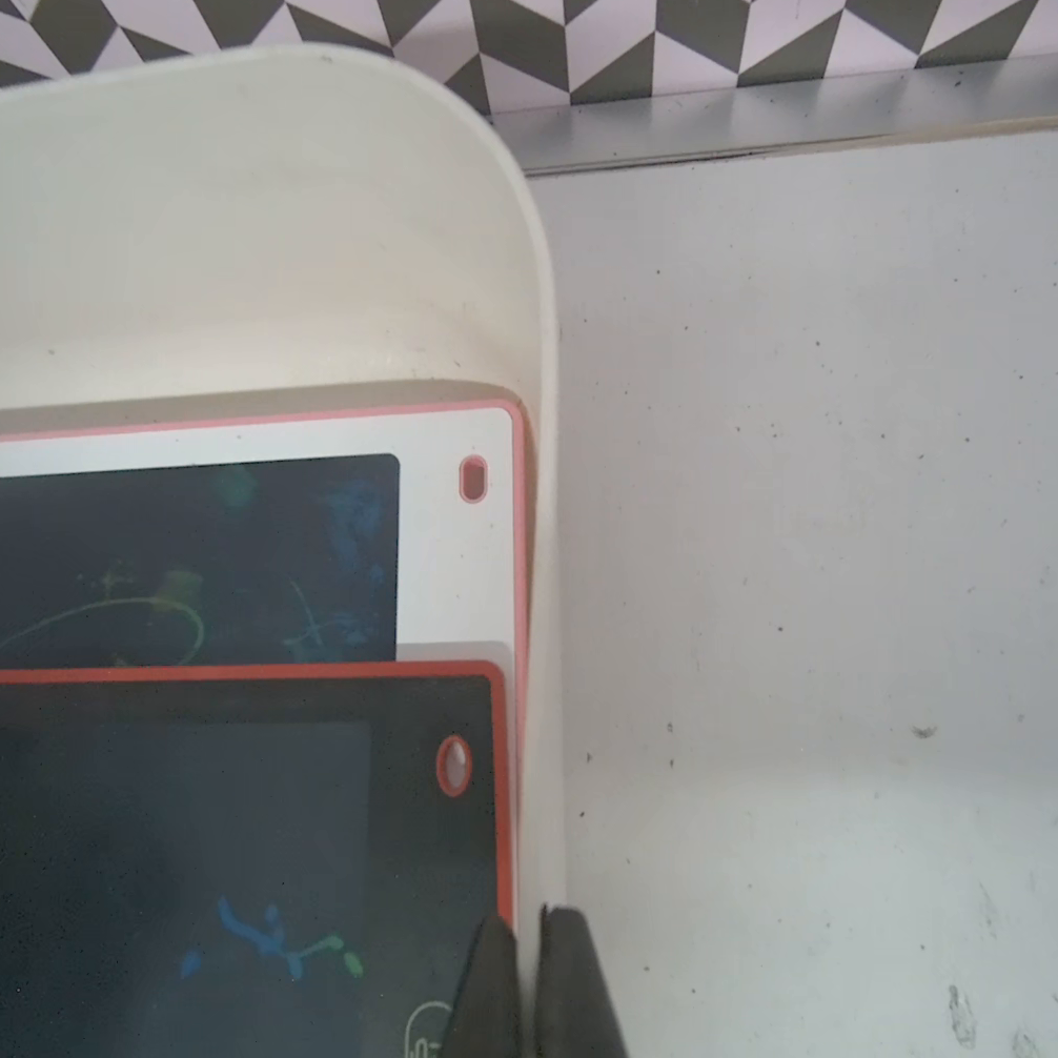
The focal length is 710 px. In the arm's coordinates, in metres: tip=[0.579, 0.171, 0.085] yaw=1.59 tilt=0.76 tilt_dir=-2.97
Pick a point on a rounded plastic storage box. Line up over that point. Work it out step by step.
Rounded plastic storage box: pixel (82, 226)
Spot straight below the gripper: (512, 871)
Gap right in the picture: about -0.071 m
Gap up in the picture: about 0.110 m
Picture right, in the arm's axes = (cos(yaw), sin(yaw)) = (cos(1.59), sin(1.59)) = (-0.019, 1.000)
Picture up, in the arm's axes = (-sin(yaw), cos(yaw)) = (-1.000, -0.019)
Move = gap right * picture right + gap up * picture up = -0.071 * (-0.019, 1.000) + 0.110 * (-1.000, -0.019) = (-0.109, -0.073) m
New position = tip + move = (0.579, 0.171) + (-0.109, -0.073) = (0.470, 0.098) m
Distance to move = sqrt((-0.109)^2 + (-0.073)^2) = 0.131 m
Lined up before the move (within 0.02 m)? 0.131 >= 0.02, so no
